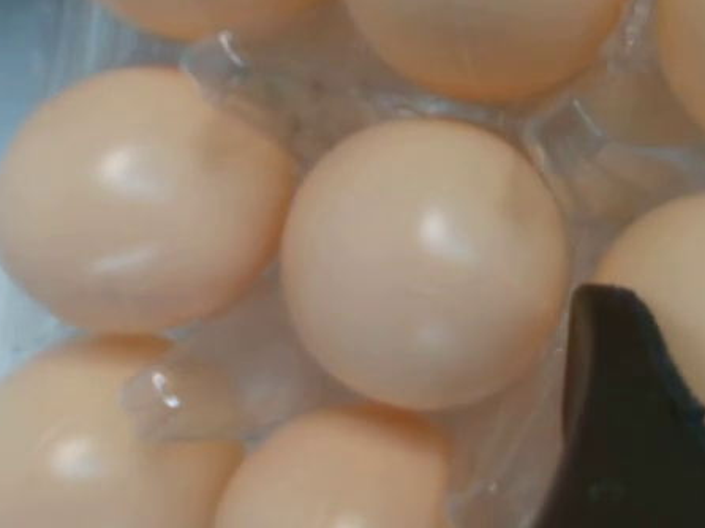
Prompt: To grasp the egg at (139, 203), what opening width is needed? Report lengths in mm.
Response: 43 mm

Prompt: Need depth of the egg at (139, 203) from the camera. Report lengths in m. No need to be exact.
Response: 0.14 m

